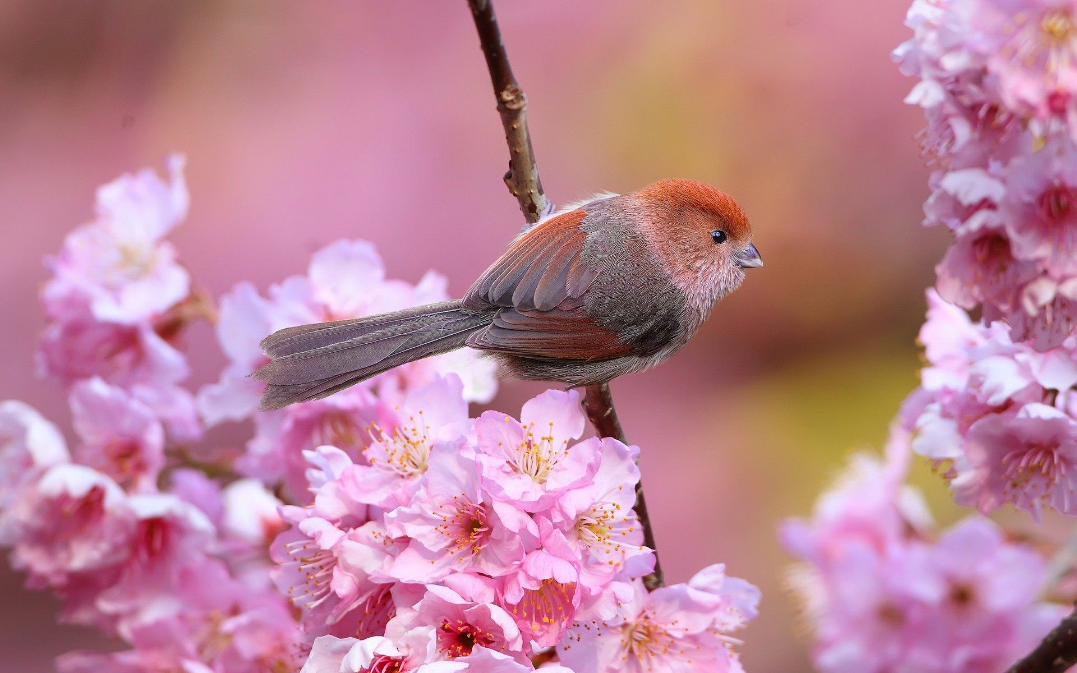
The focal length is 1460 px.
camera depth of the bird perched on branch near (551, 300) = 325 mm
deeper object, the spot at pixel (103, 289) vs the spot at pixel (1038, 3) = the spot at pixel (103, 289)
range the spot at pixel (515, 562) to the bird perched on branch near (551, 300) = 86 mm
lens-to-spot at pixel (515, 562) distance = 253 mm
Distance (the spot at pixel (103, 289), the spot at pixel (1038, 3)) = 225 mm
the spot at pixel (432, 552) distance from viewpoint = 256 mm
